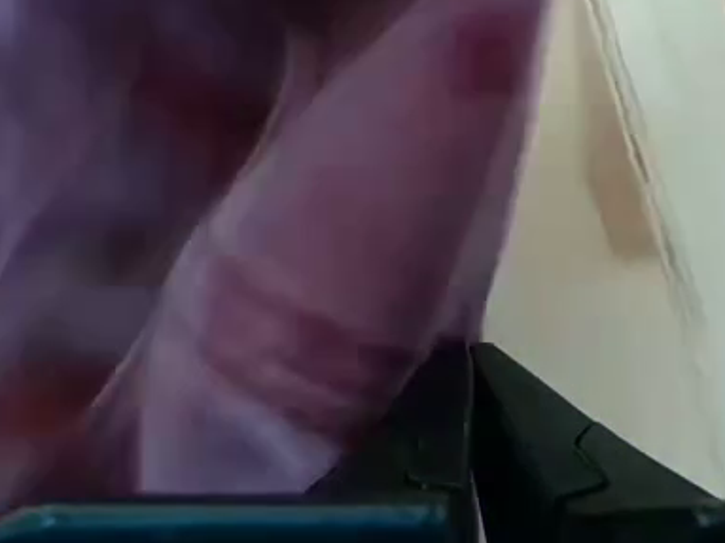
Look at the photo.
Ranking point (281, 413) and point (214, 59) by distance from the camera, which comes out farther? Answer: point (214, 59)
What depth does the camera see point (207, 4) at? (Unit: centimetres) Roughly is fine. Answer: 15
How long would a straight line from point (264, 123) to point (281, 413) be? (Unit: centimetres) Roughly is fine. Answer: 6
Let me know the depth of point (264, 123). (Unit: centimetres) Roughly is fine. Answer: 14
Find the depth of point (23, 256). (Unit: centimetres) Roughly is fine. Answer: 13
